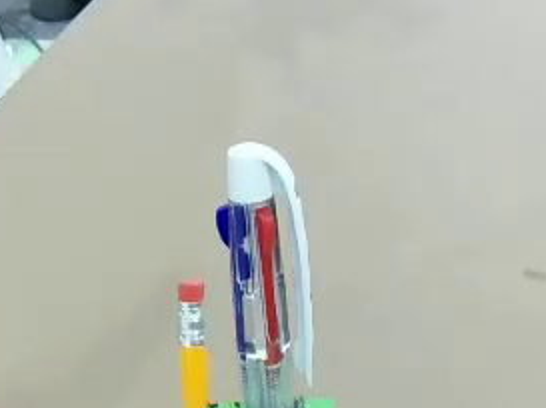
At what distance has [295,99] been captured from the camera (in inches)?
19.27

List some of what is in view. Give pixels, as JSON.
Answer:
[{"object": "pen", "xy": [263, 303]}]

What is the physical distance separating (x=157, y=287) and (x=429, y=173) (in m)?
0.172

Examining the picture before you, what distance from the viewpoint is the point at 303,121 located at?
473mm

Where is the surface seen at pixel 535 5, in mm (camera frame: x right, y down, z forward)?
(214, -168, 559)

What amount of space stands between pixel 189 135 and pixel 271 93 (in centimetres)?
6.7

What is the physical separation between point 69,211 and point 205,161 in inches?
3.54

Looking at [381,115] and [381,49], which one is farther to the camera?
[381,49]

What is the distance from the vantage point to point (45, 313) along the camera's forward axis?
0.379 m

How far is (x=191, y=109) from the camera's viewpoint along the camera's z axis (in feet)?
1.626

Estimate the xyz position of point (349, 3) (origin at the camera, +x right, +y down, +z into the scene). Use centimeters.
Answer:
(6.2, -16.6, 58.1)

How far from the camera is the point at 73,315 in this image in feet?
1.235

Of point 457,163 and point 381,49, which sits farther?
point 381,49

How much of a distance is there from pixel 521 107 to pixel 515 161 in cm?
5.6

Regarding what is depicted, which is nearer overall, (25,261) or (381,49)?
(25,261)

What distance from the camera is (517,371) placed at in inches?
12.72

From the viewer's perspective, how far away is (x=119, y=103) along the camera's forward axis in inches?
20.19

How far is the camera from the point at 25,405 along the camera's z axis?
1.108 feet
